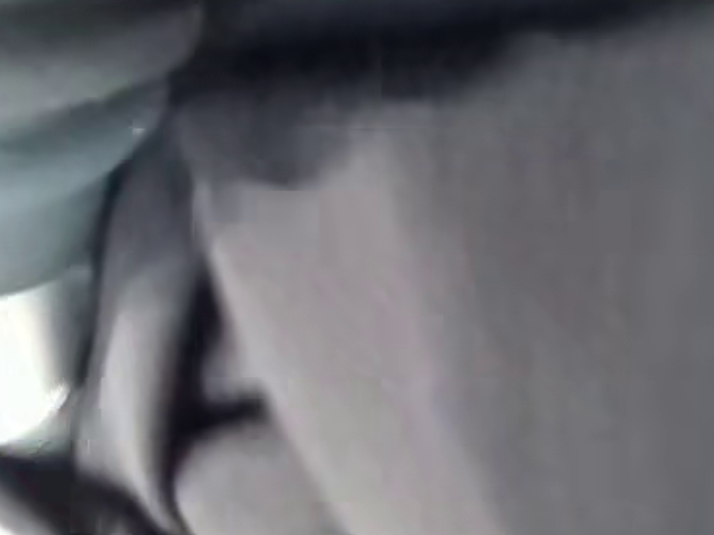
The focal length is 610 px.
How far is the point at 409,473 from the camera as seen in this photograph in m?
0.052

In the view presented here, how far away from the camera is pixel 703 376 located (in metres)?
0.046

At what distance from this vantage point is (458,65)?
0.058 meters

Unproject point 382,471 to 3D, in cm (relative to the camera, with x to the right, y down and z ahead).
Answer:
(0.2, 1.8, 5.3)

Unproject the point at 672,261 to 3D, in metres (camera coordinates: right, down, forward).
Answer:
(0.023, 0.000, 0.045)

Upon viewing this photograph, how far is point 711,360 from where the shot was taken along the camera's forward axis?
46 mm

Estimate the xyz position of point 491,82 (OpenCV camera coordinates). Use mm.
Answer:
(10, -14, 47)

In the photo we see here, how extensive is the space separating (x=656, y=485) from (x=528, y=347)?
1.4 centimetres

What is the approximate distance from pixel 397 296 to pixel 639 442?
21 millimetres

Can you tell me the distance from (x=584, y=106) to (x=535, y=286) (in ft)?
0.045

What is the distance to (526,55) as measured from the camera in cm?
5.0

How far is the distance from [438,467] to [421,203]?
2.1 centimetres

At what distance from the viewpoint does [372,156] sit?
4.8cm

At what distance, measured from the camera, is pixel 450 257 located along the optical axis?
46 mm

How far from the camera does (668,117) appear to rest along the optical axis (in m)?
0.044

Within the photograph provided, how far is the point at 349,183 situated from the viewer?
0.049m

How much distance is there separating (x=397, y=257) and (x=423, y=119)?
11 mm
